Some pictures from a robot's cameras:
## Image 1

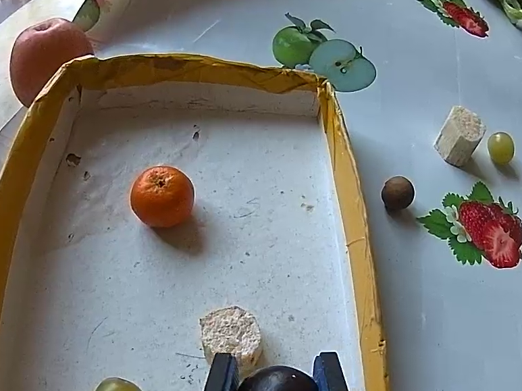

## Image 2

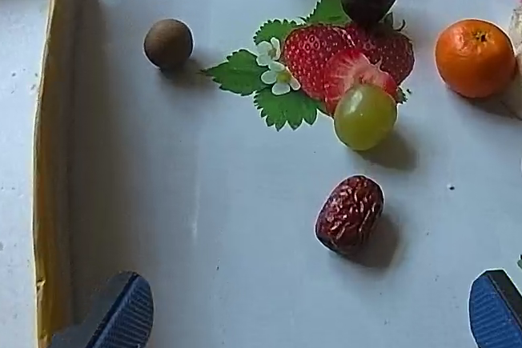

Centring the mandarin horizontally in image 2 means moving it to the left.
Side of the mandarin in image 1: left.
